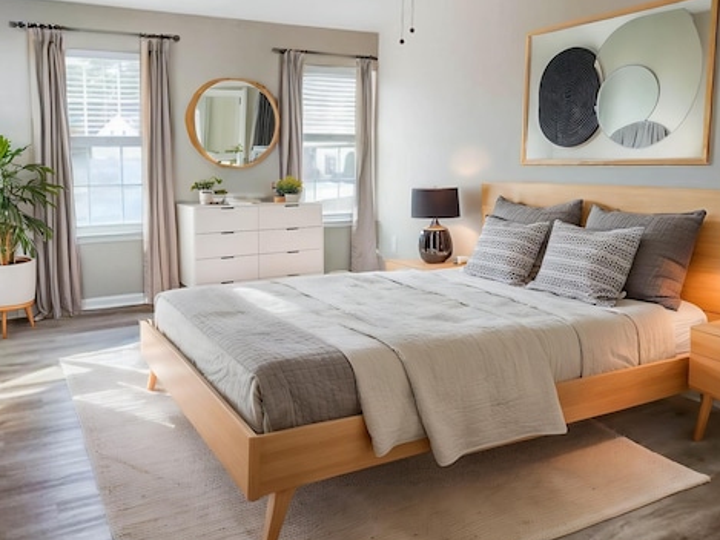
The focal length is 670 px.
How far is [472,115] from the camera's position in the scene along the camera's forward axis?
4.93 metres

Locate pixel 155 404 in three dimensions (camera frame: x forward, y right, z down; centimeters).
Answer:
(347, -105, 69)

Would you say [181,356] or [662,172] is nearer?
[181,356]

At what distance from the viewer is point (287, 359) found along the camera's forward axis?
234 centimetres

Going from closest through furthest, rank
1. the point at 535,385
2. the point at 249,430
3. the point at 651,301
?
the point at 249,430 → the point at 535,385 → the point at 651,301

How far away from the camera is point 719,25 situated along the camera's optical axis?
10.7 feet

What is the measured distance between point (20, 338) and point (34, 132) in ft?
5.24

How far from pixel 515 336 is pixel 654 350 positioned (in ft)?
2.68

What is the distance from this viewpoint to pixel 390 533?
2.33 meters

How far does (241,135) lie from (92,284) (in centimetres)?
181

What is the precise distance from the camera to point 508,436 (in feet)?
8.57

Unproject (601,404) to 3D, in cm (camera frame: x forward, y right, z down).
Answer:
(292, 105, 58)

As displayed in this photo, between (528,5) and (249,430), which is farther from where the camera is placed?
(528,5)

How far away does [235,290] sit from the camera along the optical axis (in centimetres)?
354

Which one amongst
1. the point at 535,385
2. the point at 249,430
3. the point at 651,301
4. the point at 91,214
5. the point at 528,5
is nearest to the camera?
the point at 249,430

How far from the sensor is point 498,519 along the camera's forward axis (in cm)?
241

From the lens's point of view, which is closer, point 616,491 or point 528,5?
point 616,491

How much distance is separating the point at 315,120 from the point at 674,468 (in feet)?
14.8

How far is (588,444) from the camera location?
3021 mm

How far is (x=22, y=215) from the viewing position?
188 inches

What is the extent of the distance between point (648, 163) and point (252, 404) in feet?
8.63

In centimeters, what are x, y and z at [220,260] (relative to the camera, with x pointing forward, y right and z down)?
(554, -116, -9)

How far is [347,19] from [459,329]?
4081mm
